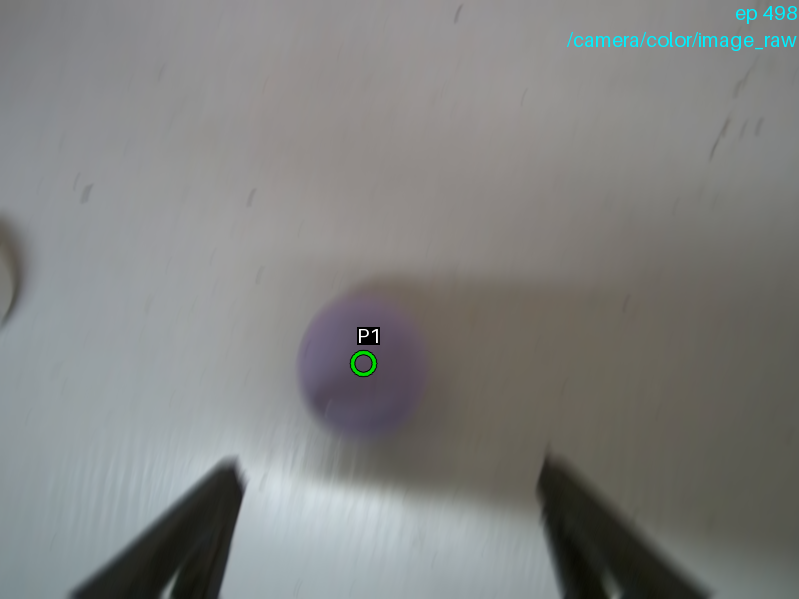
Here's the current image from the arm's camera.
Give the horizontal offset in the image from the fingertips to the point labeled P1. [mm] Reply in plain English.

9 mm left to line up with the point labeled P1.

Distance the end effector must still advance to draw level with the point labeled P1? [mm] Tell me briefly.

50 mm from the fingertips.

